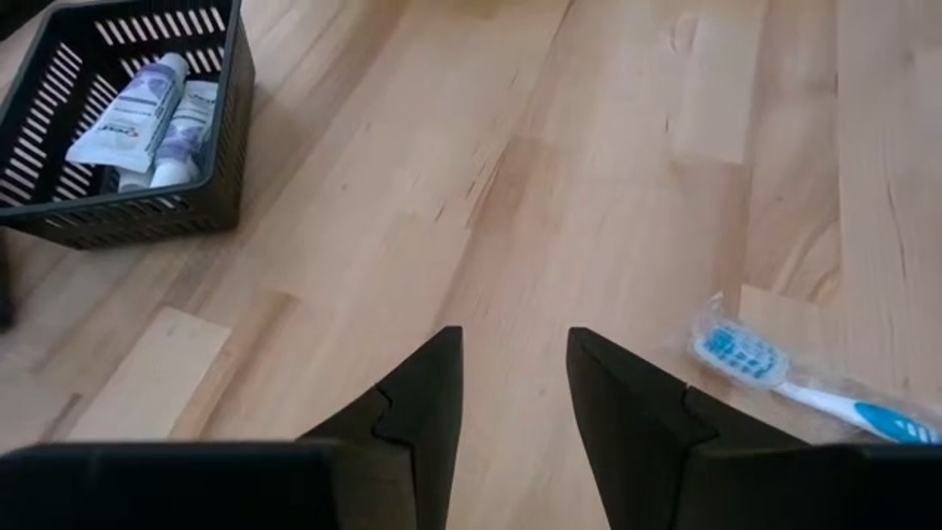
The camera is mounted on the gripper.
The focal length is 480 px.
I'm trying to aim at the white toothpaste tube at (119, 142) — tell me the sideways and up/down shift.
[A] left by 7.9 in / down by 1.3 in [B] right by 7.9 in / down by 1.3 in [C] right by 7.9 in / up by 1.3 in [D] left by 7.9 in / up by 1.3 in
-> D
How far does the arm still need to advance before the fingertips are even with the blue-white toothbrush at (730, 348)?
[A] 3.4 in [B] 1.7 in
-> A
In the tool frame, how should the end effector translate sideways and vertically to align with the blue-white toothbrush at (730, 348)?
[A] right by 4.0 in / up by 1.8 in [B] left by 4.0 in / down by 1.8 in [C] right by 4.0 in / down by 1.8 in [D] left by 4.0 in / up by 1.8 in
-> C
